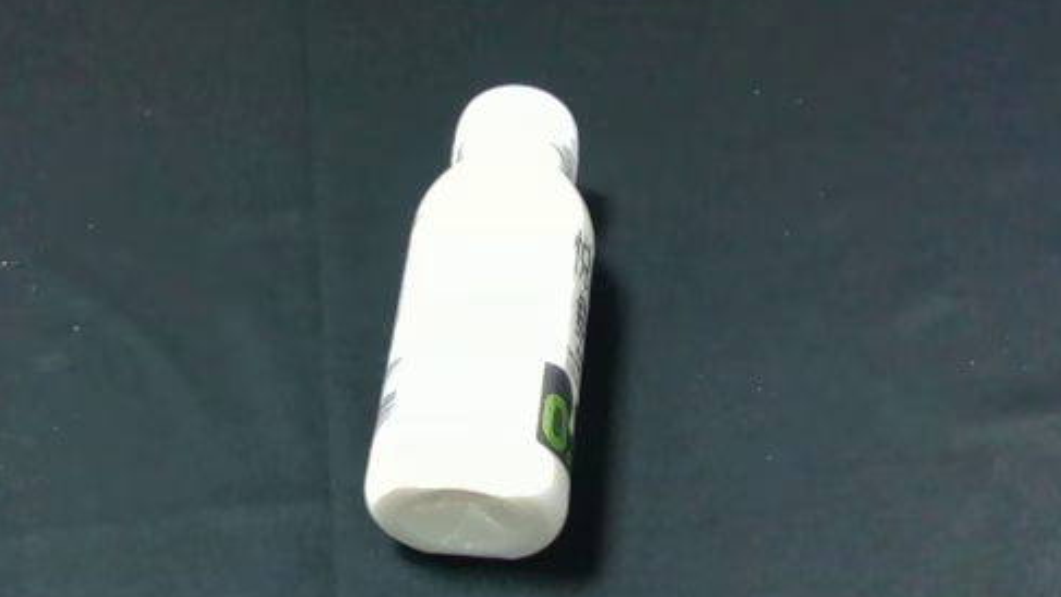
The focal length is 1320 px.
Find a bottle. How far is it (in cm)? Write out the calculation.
Location: (471, 458)
Opposite edges: (397, 311), (584, 330)
Span in the image = sqrt((584 - 397)^2 + (330 - 311)^2) = 188 px
Actual span: about 5.5 cm
Distance from the camera = focal length * actual span / span in the image = 1320 * 5.5 / 188 = 38.6 cm
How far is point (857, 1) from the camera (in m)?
0.512
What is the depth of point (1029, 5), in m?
0.508
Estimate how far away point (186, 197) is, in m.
0.467
